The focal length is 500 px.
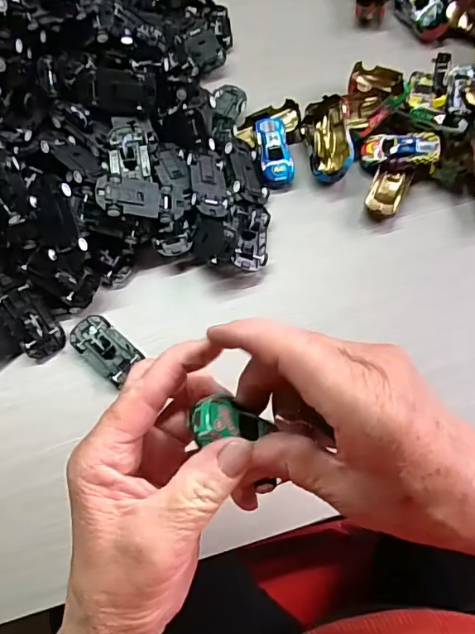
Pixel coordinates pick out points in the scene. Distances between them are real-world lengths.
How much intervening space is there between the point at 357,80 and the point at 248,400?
33.9 centimetres

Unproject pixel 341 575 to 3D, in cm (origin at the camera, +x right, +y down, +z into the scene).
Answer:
(11.0, 27.4, 53.3)

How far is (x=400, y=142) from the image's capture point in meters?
0.413

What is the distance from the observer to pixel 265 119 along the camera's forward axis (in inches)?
17.14

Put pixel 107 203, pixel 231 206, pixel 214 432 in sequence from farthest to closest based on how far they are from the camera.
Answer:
pixel 231 206, pixel 107 203, pixel 214 432

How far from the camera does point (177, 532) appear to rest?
19.7 cm

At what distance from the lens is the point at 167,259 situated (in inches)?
15.59

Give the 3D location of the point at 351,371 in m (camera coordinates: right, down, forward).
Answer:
(0.042, 0.020, 0.187)

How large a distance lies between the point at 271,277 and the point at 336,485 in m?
0.216

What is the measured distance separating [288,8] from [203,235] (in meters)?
0.307

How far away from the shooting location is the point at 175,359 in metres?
0.224

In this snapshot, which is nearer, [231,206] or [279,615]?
[231,206]

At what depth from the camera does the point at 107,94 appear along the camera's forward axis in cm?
40.9

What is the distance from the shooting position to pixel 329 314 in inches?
15.37

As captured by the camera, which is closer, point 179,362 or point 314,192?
point 179,362

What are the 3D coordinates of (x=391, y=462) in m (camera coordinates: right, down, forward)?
(0.056, 0.052, 0.181)

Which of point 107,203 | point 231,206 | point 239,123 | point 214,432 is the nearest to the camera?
point 214,432

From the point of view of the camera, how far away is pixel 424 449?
18.4 cm

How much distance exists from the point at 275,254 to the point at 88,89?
20.3 cm

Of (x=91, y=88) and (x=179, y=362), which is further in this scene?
(x=91, y=88)

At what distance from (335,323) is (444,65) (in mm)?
249

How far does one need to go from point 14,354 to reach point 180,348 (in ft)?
0.667

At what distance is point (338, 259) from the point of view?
0.402 metres
